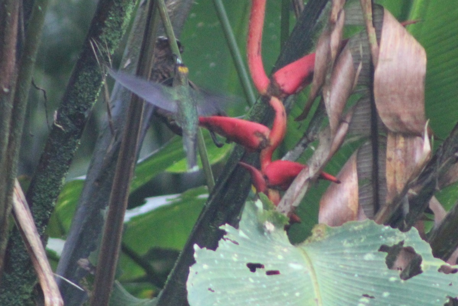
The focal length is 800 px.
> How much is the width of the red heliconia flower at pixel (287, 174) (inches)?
1.1 inches.
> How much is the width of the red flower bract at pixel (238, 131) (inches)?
1.0 inches.
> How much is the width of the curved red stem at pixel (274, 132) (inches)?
0.6 inches.
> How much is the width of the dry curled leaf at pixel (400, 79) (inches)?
2.1 inches.
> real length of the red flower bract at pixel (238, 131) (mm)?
76 millimetres.
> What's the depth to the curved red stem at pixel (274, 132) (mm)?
834 millimetres.
